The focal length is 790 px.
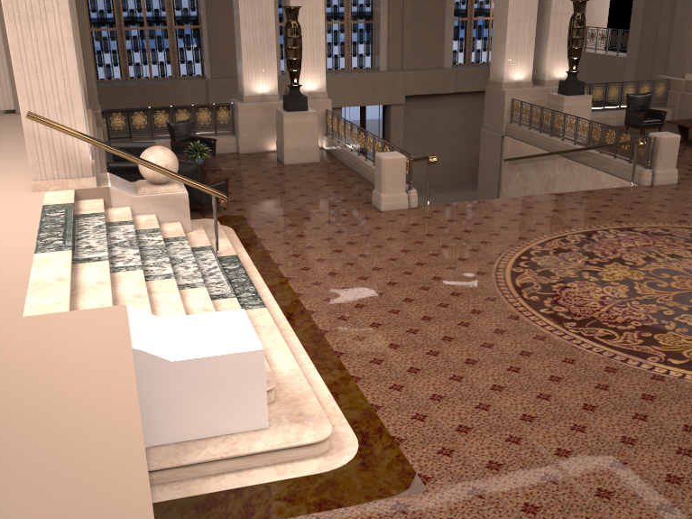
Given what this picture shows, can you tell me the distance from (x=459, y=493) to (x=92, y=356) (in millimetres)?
2687

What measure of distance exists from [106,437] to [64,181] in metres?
6.02

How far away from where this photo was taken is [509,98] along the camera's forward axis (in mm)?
17857

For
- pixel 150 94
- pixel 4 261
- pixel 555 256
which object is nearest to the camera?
pixel 4 261

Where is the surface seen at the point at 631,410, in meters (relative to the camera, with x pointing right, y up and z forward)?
(2.35, -1.24, 6.47)

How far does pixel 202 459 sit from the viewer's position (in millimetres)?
5569

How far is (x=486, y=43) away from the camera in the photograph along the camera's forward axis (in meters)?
25.5

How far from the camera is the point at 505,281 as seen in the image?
937 cm

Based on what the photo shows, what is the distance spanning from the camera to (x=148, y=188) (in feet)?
33.4

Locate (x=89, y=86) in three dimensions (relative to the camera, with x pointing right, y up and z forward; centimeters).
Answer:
(-490, 329, 1553)

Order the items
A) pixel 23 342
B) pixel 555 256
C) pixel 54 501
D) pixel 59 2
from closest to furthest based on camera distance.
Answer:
pixel 54 501 < pixel 23 342 < pixel 59 2 < pixel 555 256

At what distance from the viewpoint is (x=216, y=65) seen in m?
22.6

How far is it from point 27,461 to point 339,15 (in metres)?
21.4

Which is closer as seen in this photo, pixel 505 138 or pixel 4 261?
pixel 4 261

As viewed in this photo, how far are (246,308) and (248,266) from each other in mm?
1730

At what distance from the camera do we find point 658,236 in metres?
11.0

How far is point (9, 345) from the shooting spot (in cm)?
550

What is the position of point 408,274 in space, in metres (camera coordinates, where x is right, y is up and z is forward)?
(0.75, -0.19, 9.59)

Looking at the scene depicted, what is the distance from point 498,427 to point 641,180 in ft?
28.5

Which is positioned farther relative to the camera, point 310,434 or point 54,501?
point 310,434

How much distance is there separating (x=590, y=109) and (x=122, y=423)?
14.6 metres

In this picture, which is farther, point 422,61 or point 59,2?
point 422,61

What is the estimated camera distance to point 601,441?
237 inches
